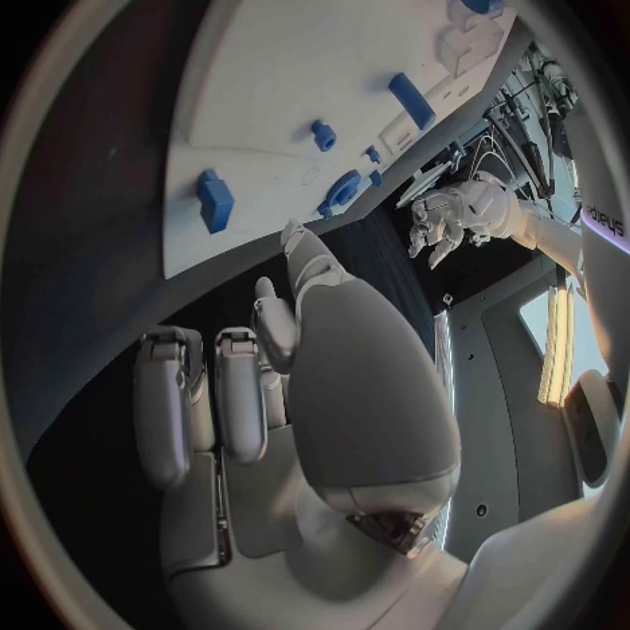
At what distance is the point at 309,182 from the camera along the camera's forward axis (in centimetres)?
18.3

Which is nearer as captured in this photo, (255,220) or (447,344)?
(255,220)

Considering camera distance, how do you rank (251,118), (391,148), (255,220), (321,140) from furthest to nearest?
(391,148), (255,220), (321,140), (251,118)

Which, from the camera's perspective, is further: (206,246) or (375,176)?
(375,176)

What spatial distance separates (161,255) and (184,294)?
9.0cm

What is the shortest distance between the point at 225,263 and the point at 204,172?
5.81 inches

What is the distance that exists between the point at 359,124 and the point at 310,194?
95 mm

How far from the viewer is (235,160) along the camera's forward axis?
0.094 m

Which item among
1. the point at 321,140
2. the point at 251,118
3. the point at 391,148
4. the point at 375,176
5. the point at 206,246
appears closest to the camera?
the point at 251,118

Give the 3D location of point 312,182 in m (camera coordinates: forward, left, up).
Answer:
(0.187, 0.003, 0.122)

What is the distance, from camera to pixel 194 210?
0.334 ft

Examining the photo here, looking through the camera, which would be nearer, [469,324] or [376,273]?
[376,273]

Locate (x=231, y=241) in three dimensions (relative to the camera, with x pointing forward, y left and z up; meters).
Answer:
(0.174, 0.088, 0.063)

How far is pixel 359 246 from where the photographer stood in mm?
1195

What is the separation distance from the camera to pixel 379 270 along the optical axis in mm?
1360

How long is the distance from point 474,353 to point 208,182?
2.588m

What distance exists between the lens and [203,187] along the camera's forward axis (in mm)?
85

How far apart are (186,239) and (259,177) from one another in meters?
0.071

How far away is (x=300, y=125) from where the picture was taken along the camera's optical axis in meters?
0.095

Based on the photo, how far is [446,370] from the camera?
181.3cm

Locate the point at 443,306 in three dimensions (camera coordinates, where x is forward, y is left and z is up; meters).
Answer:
(2.776, -2.314, 0.120)

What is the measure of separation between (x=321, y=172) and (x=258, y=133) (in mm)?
114

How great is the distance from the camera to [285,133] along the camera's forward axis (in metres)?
0.095
